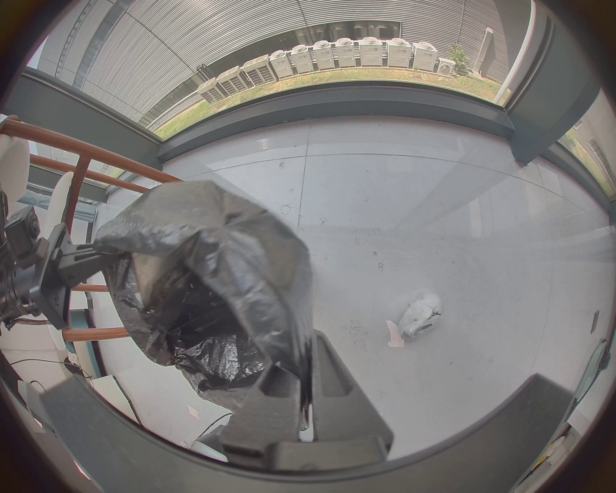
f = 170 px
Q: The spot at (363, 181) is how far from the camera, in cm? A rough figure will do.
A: Approximately 37 cm.
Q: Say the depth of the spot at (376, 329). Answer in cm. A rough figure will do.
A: Approximately 33 cm.
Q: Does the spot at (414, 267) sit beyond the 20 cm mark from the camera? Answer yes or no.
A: Yes.
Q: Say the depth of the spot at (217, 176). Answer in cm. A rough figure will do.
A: Approximately 50 cm.
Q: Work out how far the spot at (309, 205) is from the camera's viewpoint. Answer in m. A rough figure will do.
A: Approximately 0.40 m.
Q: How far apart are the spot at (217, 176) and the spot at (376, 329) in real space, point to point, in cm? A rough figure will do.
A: Approximately 65 cm.
